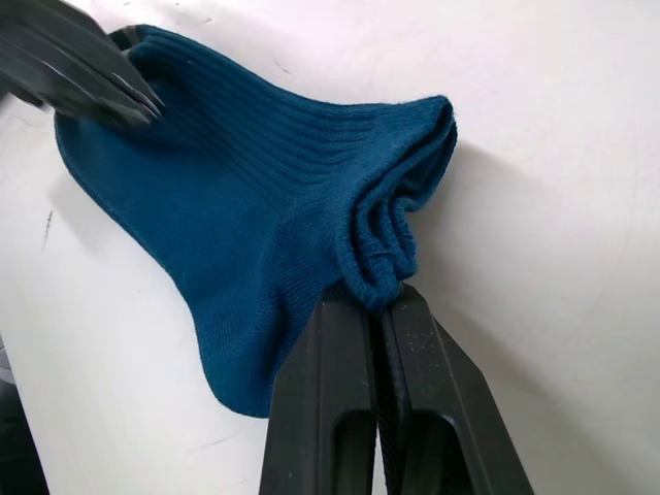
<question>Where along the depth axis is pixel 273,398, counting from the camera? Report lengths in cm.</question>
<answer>Roughly 6.1 cm.</answer>
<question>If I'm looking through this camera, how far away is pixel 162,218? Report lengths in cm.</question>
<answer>15.7 cm, roughly.</answer>
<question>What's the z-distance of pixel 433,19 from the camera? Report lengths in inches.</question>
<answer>About 5.6 in from the camera.</answer>
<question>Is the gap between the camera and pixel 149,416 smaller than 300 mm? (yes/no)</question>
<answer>Yes.</answer>
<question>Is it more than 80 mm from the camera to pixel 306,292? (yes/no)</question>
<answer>Yes.</answer>
